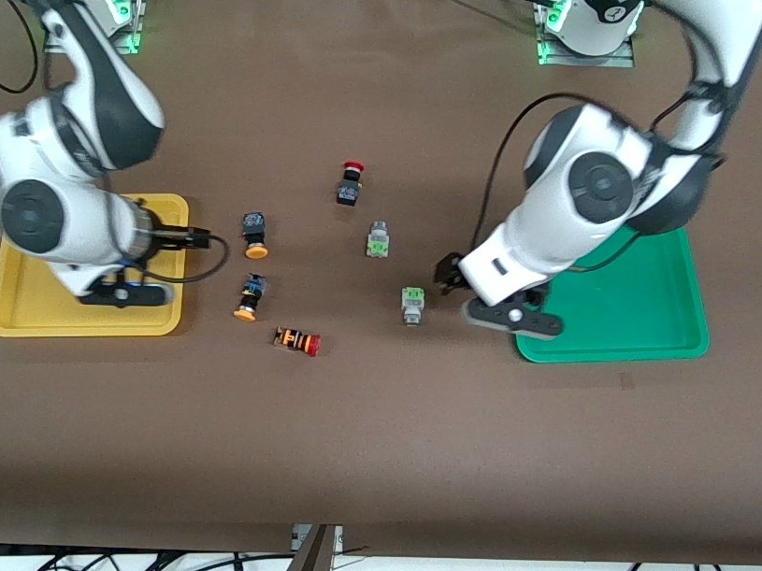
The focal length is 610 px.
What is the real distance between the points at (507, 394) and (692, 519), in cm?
34.0
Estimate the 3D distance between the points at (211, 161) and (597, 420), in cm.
83.3
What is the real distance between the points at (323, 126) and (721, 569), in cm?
100.4
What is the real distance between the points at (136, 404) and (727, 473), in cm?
98.0
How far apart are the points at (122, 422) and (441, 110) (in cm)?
82.8
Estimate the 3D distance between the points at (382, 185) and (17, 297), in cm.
69.2
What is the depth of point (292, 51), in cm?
123.9
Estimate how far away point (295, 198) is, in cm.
114.9
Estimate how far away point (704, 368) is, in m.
1.045
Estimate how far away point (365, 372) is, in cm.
104.6
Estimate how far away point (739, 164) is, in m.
1.177
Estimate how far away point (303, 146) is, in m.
1.187
